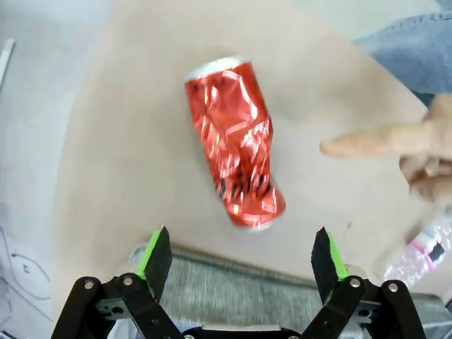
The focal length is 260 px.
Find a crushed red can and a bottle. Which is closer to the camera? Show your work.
Crushed red can: pixel (229, 114), depth ≈ 17.6 cm
Bottle: pixel (426, 251), depth ≈ 25.9 cm
Comparison: 17.6 < 25.9
Closer: crushed red can
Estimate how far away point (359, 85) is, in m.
0.22
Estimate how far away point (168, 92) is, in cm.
20.9
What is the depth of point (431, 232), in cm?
26.9
